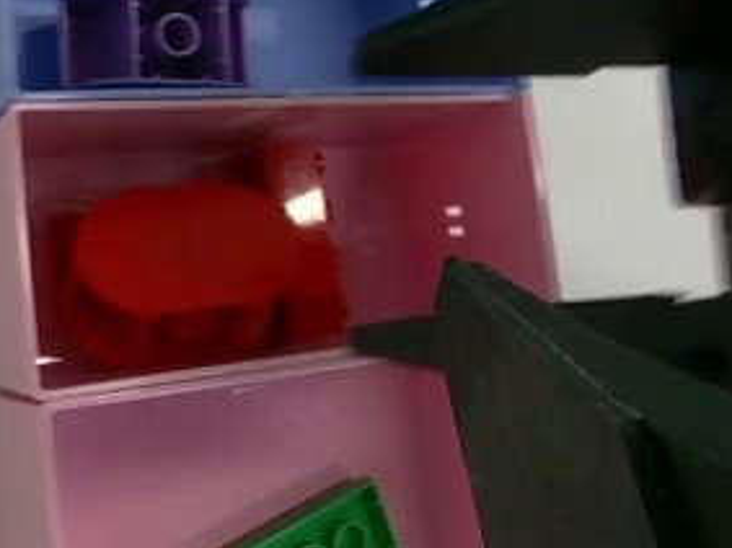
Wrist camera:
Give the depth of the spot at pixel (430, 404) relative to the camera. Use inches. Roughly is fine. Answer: 15
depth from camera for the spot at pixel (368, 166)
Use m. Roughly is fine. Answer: 0.37
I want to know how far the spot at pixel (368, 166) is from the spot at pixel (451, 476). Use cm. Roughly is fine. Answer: 11
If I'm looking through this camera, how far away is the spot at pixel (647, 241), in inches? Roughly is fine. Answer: 18
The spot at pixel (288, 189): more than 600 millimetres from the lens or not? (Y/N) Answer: N
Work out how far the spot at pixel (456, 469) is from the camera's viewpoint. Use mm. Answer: 373
